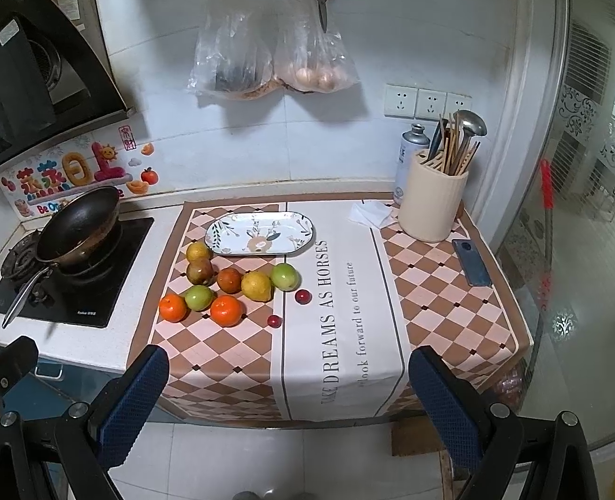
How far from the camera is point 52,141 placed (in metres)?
0.564

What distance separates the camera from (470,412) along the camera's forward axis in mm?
68

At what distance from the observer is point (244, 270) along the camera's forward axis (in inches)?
26.58

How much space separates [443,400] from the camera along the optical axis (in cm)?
8.2

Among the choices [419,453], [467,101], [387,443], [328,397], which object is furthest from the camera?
[387,443]

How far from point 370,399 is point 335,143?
26.09 inches

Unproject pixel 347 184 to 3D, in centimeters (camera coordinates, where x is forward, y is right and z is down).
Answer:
(87.1, 12.2, -19.9)

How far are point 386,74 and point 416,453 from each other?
4.412 ft

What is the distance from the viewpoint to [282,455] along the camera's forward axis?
0.978 metres

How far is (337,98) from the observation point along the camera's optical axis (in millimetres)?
684

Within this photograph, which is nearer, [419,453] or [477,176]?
[477,176]

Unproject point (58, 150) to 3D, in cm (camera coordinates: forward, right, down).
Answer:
(67.0, -83.0, -35.5)

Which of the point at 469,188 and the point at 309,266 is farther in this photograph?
the point at 469,188

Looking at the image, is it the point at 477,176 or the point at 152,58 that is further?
the point at 477,176

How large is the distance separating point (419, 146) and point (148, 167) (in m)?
0.792

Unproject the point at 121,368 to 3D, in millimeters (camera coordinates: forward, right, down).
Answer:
(485, -391, 248)

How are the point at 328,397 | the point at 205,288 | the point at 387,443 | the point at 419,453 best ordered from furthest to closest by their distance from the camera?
the point at 387,443, the point at 419,453, the point at 205,288, the point at 328,397

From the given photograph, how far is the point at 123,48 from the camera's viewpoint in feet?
1.647

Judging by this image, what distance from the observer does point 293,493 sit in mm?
862

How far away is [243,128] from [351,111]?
0.965 feet

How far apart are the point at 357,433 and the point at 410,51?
136.0 cm

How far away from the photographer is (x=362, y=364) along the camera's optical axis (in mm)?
504

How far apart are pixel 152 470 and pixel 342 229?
1280 millimetres
